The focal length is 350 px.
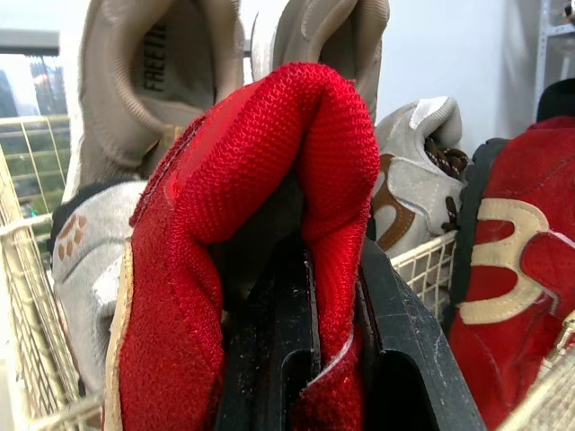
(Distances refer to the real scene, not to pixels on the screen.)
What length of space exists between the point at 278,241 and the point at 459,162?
0.564ft

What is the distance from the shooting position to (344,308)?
0.196 ft

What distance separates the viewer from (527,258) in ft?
0.533

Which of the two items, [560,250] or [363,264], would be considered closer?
[363,264]

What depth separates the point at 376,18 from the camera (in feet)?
0.670

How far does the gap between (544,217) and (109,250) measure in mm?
180

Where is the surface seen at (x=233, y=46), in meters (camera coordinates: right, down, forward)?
(-0.029, -0.088, 0.183)

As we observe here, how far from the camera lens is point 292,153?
61 mm

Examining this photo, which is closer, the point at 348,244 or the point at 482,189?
the point at 348,244

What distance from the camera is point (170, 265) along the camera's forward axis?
0.200 feet

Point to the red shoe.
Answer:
(261, 206)

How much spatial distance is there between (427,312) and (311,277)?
0.023 meters

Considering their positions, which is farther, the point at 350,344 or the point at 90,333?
the point at 90,333

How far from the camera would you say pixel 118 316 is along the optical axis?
2.73 inches

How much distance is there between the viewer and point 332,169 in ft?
0.198

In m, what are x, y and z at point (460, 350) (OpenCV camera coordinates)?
(0.090, 0.071, 0.185)

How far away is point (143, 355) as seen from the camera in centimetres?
6.5

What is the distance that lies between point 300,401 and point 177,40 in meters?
0.171
